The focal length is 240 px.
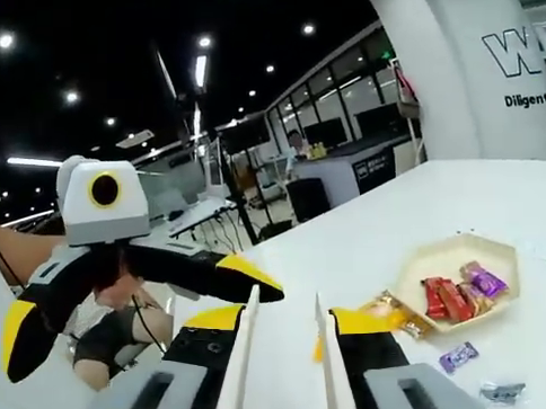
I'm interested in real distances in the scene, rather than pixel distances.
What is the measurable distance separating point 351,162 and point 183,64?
9.351ft

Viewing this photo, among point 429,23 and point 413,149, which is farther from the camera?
point 413,149

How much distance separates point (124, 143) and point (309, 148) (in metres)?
4.114

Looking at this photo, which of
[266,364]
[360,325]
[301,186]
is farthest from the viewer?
[301,186]

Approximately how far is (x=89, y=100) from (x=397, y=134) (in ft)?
14.561

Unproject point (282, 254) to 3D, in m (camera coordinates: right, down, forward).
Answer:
(0.026, 0.135, 0.636)

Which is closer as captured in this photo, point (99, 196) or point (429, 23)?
point (99, 196)

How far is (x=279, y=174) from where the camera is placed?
16.547 feet

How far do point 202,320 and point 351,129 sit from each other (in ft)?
15.017

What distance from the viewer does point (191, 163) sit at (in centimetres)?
499.8

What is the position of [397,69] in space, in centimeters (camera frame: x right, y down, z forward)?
(136.5, -150.3, 206.5)

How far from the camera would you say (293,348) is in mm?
301

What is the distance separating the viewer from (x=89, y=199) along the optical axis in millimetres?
139

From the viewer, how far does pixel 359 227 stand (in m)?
0.618

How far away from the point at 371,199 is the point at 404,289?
0.518 meters

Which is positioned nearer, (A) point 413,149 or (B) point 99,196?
(B) point 99,196

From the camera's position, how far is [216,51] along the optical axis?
9.838 feet

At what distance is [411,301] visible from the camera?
0.945 feet

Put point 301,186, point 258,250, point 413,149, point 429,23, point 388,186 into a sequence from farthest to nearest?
1. point 301,186
2. point 413,149
3. point 429,23
4. point 388,186
5. point 258,250

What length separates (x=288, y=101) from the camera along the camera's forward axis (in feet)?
17.129

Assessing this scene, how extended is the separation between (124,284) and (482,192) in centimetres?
79.3

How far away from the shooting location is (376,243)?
50.2 cm

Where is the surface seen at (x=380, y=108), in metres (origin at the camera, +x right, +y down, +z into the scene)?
(1.596, -1.432, 3.092)
